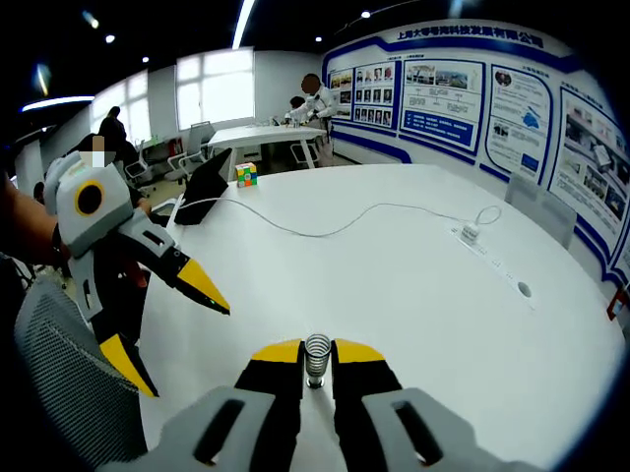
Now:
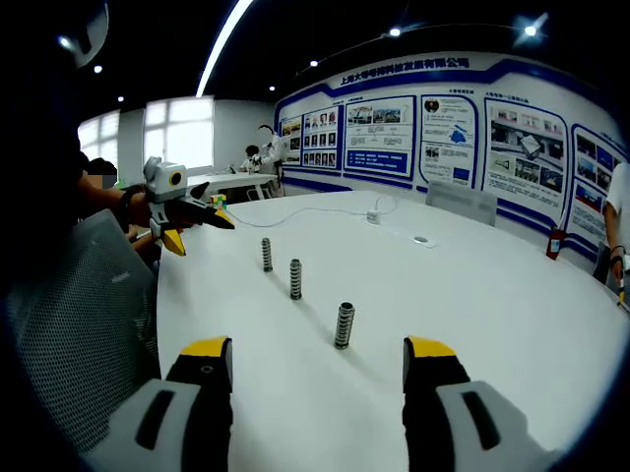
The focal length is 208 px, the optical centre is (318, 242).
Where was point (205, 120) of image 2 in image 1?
[244, 71]
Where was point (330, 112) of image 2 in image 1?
[385, 67]
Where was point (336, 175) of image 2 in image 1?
[390, 135]
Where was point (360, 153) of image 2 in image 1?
[419, 115]
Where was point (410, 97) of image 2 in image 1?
[479, 64]
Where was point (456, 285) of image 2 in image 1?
[547, 396]
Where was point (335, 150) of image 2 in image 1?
[390, 109]
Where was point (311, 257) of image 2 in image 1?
[393, 347]
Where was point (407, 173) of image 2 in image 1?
[471, 147]
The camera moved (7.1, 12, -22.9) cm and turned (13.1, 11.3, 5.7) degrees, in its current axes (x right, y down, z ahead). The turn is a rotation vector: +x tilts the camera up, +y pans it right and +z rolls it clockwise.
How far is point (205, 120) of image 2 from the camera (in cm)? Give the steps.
Match in image 1: (244, 71)
Lens distortion: too large to triangulate
Depth ≈ 338.4 cm
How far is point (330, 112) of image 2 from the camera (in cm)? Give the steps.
Match in image 1: (385, 67)
Lens distortion: too large to triangulate
Depth ≈ 289.6 cm
